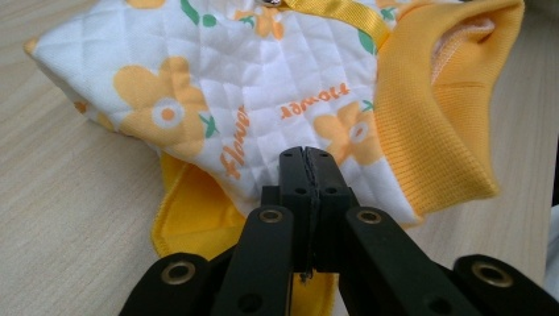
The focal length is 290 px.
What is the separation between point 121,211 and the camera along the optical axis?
0.107 metres

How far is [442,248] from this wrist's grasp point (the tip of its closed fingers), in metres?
0.070

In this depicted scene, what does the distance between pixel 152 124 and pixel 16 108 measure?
0.086 meters

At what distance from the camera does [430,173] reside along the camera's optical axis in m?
0.083

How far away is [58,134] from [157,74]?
6.9 cm

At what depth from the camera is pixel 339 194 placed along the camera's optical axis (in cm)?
7.5

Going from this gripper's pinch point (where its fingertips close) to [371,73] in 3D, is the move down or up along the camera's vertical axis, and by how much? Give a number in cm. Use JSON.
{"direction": "up", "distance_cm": 3.9}

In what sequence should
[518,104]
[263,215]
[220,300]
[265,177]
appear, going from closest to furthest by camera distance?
[220,300], [263,215], [265,177], [518,104]

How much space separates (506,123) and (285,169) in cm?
16.2

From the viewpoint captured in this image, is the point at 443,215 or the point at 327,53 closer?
the point at 327,53

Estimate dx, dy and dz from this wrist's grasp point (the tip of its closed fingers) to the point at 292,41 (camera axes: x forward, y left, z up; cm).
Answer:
(0.4, 0.5, 5.5)

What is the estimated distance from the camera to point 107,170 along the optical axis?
113 mm

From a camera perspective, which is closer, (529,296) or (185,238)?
(529,296)

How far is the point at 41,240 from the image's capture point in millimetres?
97

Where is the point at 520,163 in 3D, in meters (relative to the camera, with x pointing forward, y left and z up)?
(0.157, -0.133, -0.003)

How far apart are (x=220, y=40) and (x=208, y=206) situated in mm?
54

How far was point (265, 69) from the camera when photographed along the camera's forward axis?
4.24 inches

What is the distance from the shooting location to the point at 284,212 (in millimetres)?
70

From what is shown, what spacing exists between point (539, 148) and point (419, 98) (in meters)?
0.135

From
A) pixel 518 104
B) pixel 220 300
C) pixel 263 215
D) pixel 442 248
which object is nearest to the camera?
pixel 220 300

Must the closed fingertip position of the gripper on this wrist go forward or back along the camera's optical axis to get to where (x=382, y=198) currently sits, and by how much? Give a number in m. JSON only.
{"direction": "back", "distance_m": 0.027}

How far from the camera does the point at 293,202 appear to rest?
7.5cm

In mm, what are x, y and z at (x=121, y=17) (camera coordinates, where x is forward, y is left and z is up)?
(80, 45, 40)

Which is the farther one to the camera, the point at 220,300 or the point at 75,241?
the point at 75,241

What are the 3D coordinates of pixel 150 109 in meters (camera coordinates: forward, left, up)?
(0.077, 0.035, 0.013)

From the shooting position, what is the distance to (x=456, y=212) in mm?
134

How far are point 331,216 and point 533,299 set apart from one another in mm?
41
